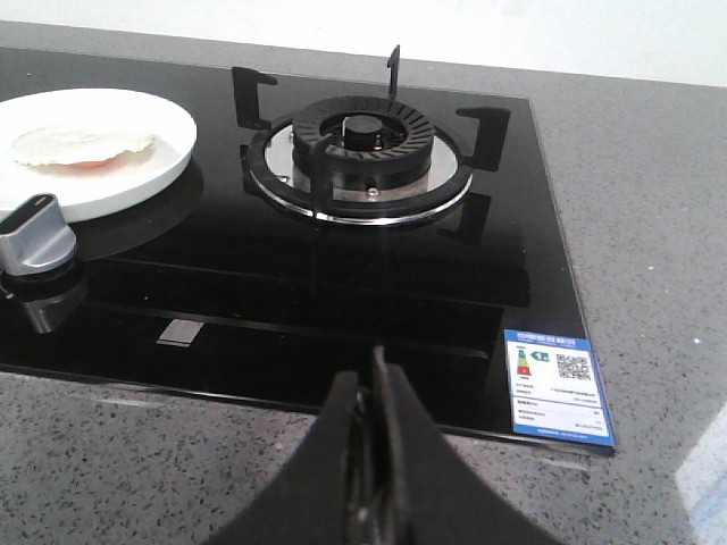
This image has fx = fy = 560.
depth to pixel (696, 259):
38 cm
pixel (471, 284)-pixel (223, 454) closer to camera:
Pixel (223, 454)
proximity winner pixel (544, 445) vs pixel (476, 286):
Pixel (544, 445)
